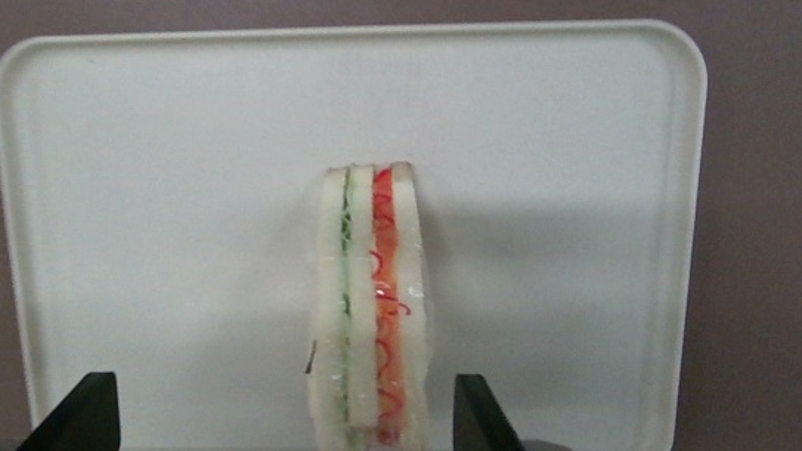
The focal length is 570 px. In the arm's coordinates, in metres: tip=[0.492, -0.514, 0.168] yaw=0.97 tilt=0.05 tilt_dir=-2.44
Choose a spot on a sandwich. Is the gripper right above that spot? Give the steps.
Sandwich: pixel (368, 317)
Where the gripper would land: (318, 272)
Offset right in the image ≈ 0.023 m
Offset up in the image ≈ -0.014 m
Image right, in the arm's axes = (cos(yaw), sin(yaw)) = (cos(0.97), sin(0.97)) = (0.565, 0.825)
Image up, in the arm's axes = (-sin(yaw), cos(yaw)) = (-0.825, 0.565)
Move = offset right * image right + offset up * image up = 0.023 * (0.565, 0.825) + (-0.014) * (-0.825, 0.565) = (0.025, 0.011) m
New position = tip + move = (0.492, -0.514) + (0.025, 0.011) = (0.517, -0.503) m
Distance to move = sqrt(0.025^2 + 0.011^2) = 0.027 m
Lined up (within 0.02 m)? 0.027 >= 0.02, so no
